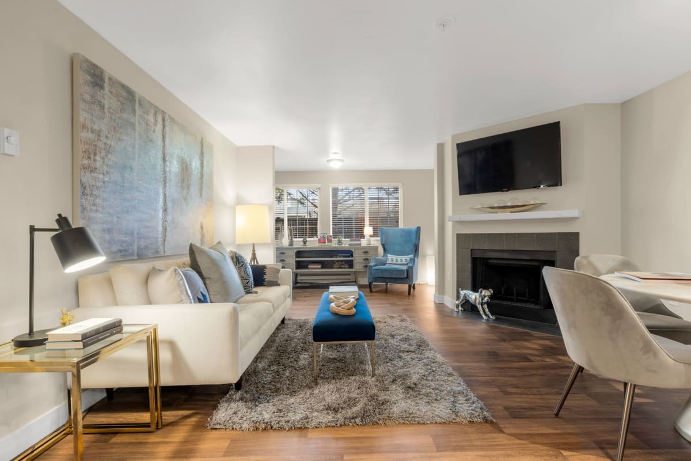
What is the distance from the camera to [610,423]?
1.84 m

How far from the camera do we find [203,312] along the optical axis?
1.92m

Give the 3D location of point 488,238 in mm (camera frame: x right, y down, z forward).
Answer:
(1866, 101, 4398)

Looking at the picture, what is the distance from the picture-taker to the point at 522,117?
4016 mm

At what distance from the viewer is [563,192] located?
3.80 meters

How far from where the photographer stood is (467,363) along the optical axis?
8.88ft

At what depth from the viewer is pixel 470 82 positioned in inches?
119

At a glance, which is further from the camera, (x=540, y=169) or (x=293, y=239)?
(x=293, y=239)

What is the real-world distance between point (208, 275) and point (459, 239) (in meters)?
3.36

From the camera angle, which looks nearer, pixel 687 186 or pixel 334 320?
pixel 334 320

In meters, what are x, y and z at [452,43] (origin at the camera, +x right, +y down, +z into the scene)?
(0.75, -1.30, 2.35)

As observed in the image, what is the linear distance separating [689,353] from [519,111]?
9.93 ft

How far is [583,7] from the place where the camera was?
1.98m

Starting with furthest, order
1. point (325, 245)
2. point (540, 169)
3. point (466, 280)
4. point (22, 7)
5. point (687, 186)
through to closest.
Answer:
point (325, 245) → point (466, 280) → point (540, 169) → point (687, 186) → point (22, 7)

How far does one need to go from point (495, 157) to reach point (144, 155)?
12.5 ft

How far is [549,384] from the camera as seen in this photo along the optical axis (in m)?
2.32

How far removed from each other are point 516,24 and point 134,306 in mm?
2880

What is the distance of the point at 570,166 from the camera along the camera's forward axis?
12.3 ft

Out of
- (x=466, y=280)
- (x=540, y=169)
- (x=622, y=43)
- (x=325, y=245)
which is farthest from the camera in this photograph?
(x=325, y=245)

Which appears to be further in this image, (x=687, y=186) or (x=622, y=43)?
(x=687, y=186)

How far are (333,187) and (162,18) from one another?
204 inches

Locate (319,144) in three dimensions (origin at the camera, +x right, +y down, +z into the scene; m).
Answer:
(-0.38, -1.26, 4.96)

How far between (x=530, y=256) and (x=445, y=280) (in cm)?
133
